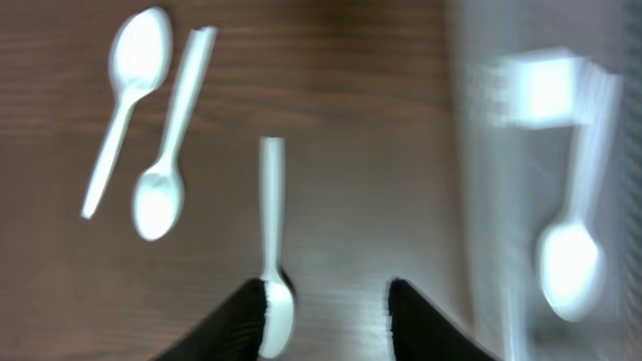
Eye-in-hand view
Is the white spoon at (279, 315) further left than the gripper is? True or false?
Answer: True
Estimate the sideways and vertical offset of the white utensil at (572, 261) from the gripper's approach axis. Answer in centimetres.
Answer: 18.2 right and 8.4 down
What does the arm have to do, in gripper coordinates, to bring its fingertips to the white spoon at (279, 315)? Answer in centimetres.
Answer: 3.5 left, 14.0 down and 11.6 forward
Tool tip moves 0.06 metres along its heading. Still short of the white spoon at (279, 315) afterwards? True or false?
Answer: True
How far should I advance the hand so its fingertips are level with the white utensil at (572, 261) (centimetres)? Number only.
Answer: 11.5
